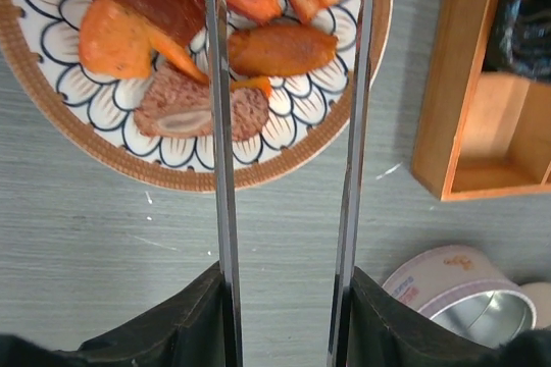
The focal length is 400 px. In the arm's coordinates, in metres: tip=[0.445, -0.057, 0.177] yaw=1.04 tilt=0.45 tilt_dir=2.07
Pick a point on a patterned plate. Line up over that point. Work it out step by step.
Patterned plate: pixel (36, 13)
Spot straight below the gripper: (238, 153)
Offset right in the picture ≈ -0.099 m
Offset up in the picture ≈ 0.082 m
Picture right, in the arm's axes = (cos(yaw), sin(yaw)) = (cos(1.04), sin(1.04)) = (0.506, 0.862)
Picture up, in the arm's axes = (-sin(yaw), cos(yaw)) = (-0.862, 0.506)
Move = offset right × picture right + offset up × picture up = -0.099 × (0.506, 0.862) + 0.082 × (-0.862, 0.506) = (-0.121, -0.044) m
Goal = tip + move = (0.445, -0.057) + (-0.121, -0.044) = (0.324, -0.101) m
Distance to move = √((-0.121)² + (-0.044)²) = 0.129 m
Lined up already (within 0.02 m)? 0.129 ≥ 0.02, so no
